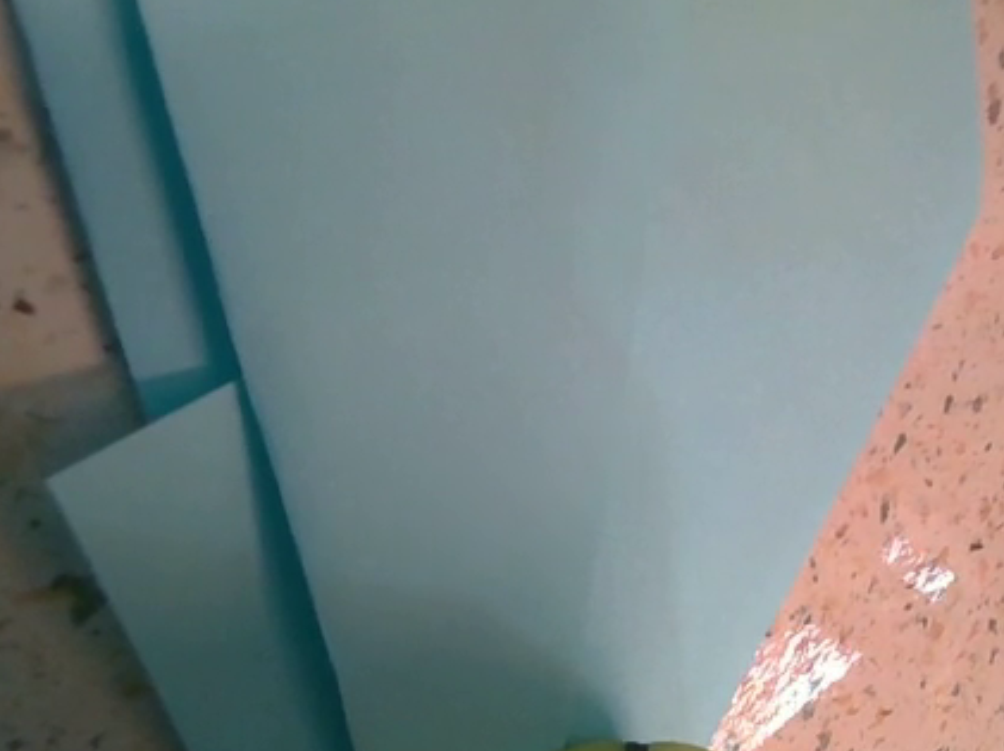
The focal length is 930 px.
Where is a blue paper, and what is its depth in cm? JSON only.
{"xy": [175, 513], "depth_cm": 6.4}
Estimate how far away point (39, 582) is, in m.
0.061
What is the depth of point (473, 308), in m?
0.074
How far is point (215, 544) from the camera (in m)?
0.066
